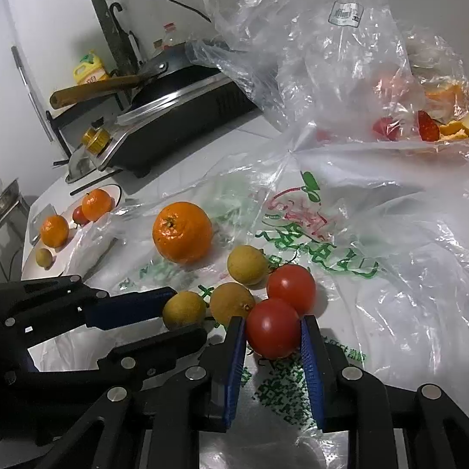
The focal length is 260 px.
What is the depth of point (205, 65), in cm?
37.6
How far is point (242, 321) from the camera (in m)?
0.116
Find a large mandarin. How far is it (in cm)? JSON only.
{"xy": [182, 232], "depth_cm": 17.1}
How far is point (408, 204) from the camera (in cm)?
11.6
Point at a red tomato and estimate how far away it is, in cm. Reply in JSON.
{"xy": [272, 332], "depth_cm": 11.1}
